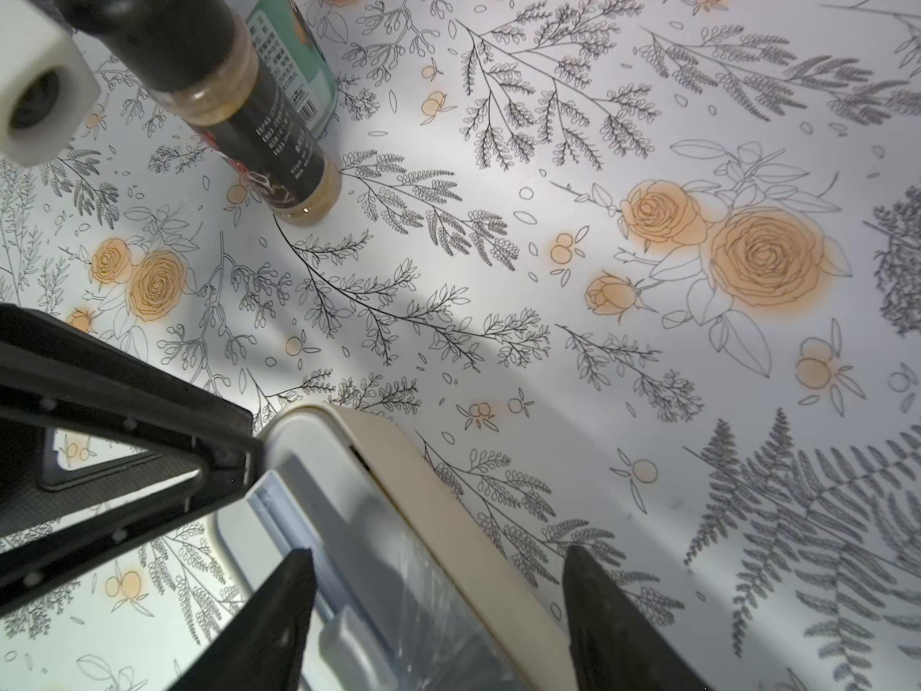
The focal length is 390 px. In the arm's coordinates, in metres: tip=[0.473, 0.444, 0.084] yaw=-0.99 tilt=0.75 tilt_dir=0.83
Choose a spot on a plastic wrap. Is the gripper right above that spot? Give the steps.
Plastic wrap: pixel (421, 608)
Where the gripper would land: (437, 565)
Error right in the picture ≈ -0.004 m
Error up in the picture ≈ -0.009 m
Picture right, in the arm's axes = (cos(yaw), sin(yaw)) = (cos(-0.99), sin(-0.99)) = (0.549, -0.836)
Picture up, in the arm's axes = (-sin(yaw), cos(yaw)) = (0.836, 0.549)
Move = error right × picture right + error up × picture up = -0.004 × (0.549, -0.836) + (-0.009) × (0.836, 0.549) = (-0.010, -0.002) m
Goal = tip + move = (0.473, 0.444) + (-0.010, -0.002) = (0.463, 0.442) m
Length of the move = √((-0.010)² + (-0.002)²) = 0.010 m
Lined up (within 0.02 m)? 0.010 < 0.02, so yes
